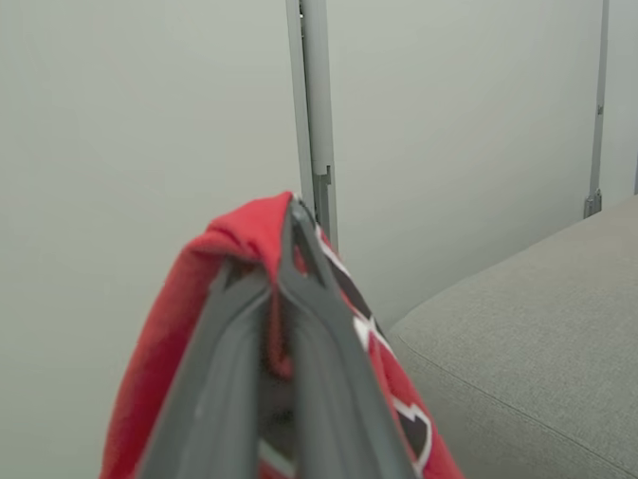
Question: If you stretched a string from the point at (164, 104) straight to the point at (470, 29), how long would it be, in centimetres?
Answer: About 68.1 cm, straight-line.

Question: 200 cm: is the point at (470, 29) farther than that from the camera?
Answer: no

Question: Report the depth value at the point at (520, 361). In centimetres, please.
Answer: It's roughly 52.2 cm from the lens.

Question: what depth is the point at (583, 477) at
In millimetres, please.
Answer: Estimated at 427 mm.

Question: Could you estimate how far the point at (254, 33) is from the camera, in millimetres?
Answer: 647 mm or so.

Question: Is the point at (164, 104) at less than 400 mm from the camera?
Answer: no

